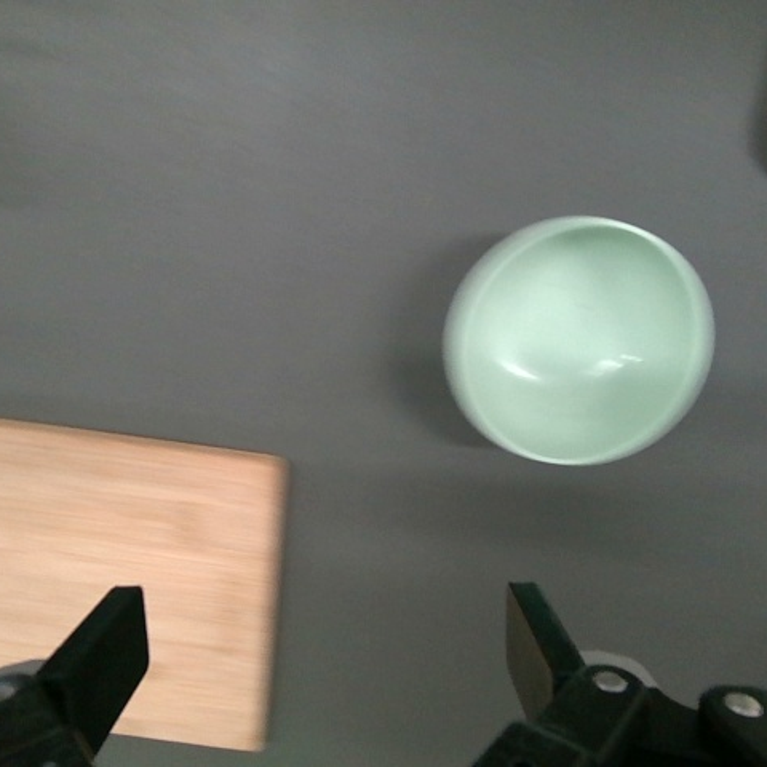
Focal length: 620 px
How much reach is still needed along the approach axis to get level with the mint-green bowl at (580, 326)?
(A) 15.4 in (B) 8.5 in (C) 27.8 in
B
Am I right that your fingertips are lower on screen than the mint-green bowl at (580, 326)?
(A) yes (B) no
A
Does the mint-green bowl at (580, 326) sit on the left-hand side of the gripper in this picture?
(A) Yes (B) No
B
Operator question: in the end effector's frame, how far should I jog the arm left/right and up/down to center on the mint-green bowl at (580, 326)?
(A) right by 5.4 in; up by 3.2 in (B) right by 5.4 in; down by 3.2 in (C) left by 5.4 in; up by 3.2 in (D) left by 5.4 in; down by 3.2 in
A
